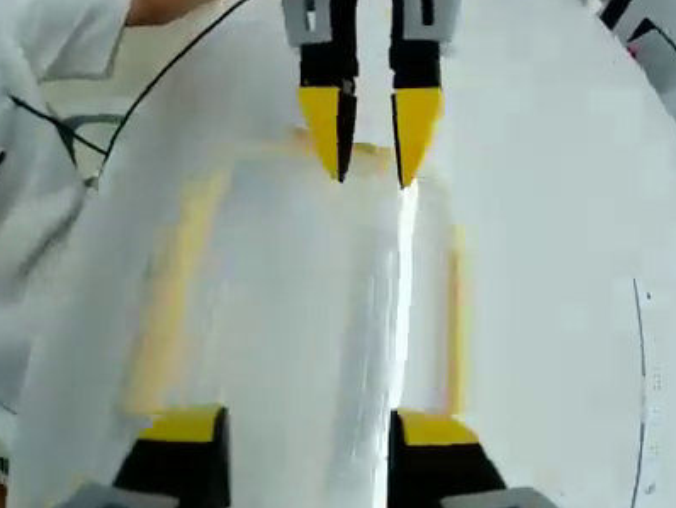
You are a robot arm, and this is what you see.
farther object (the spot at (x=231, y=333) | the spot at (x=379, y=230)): the spot at (x=379, y=230)
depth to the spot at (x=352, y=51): 16.4cm
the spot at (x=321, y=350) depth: 23.0cm
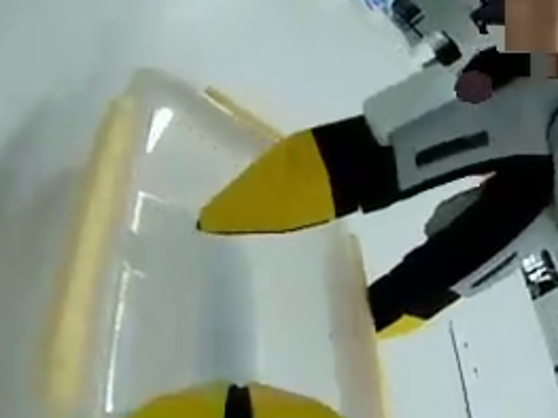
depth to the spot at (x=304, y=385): 27.4cm
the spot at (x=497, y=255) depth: 18.6cm
